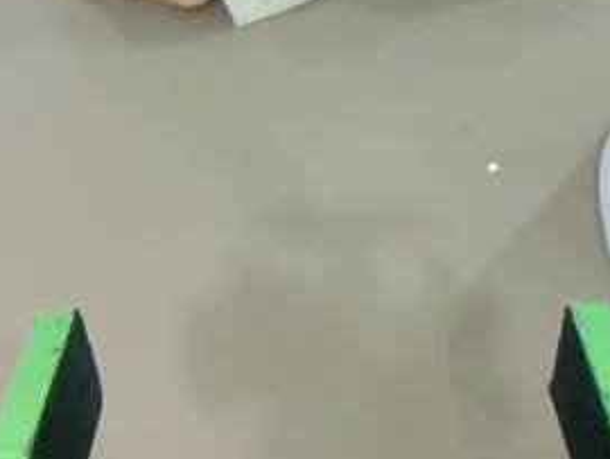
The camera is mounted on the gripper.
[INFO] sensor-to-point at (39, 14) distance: 46.2 cm
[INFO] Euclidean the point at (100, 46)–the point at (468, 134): 21.8 cm
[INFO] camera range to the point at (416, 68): 45.1 cm
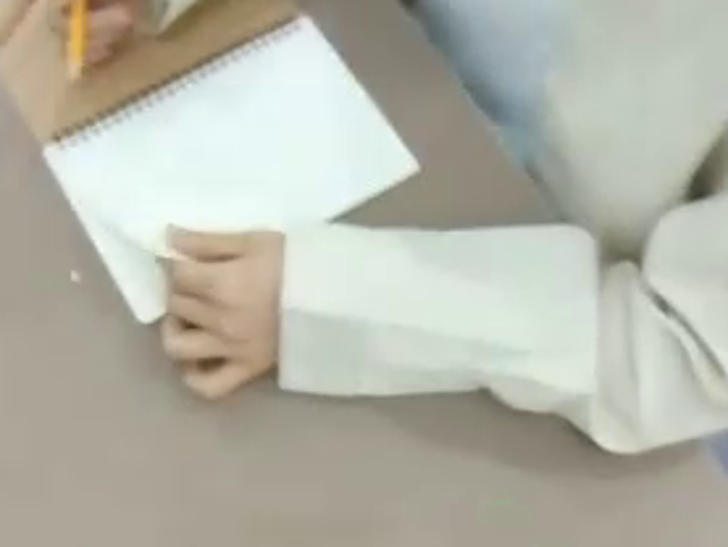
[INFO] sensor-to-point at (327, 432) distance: 56.7 cm
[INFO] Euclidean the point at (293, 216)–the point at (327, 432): 14.1 cm
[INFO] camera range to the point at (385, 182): 62.6 cm
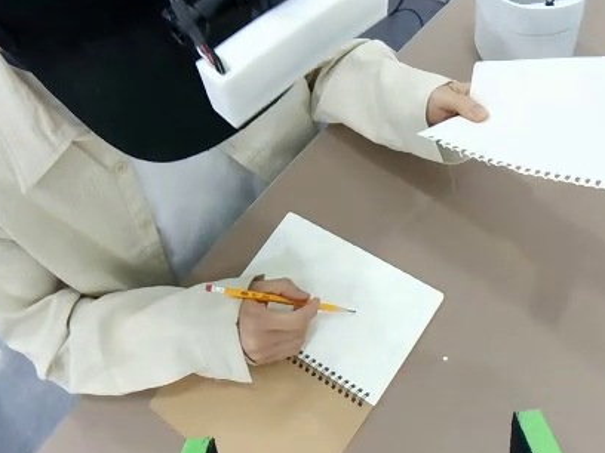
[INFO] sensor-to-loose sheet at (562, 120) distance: 40.4 cm
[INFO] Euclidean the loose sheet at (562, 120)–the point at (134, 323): 45.2 cm
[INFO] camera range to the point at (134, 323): 53.2 cm
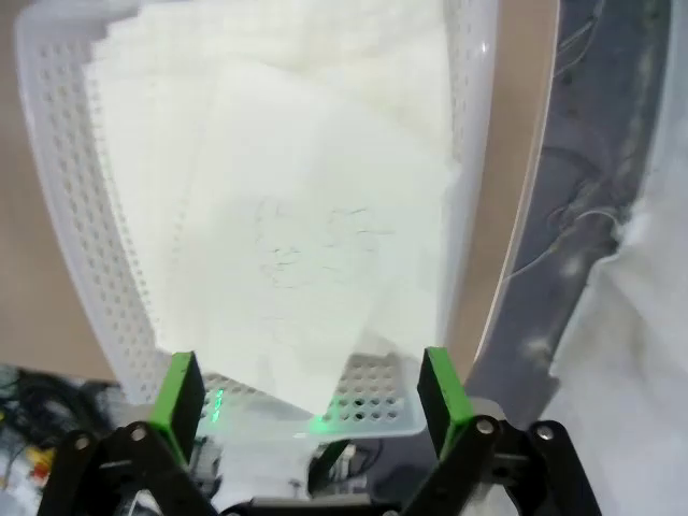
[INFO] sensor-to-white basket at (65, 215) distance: 17.1 cm
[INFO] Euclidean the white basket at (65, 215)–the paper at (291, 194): 12.7 cm
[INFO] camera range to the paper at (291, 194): 20.3 cm
